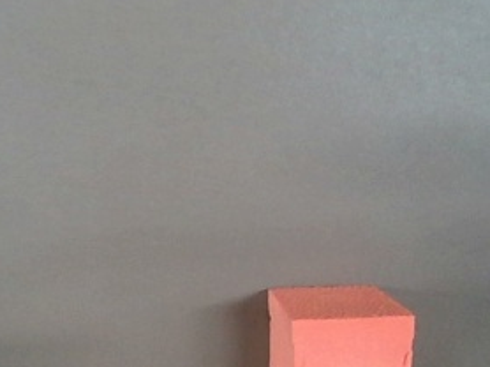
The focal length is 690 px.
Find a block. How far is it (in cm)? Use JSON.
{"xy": [341, 341], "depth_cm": 31.6}
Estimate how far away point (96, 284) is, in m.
0.366
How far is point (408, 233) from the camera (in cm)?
36.7
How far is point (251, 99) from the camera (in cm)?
34.7
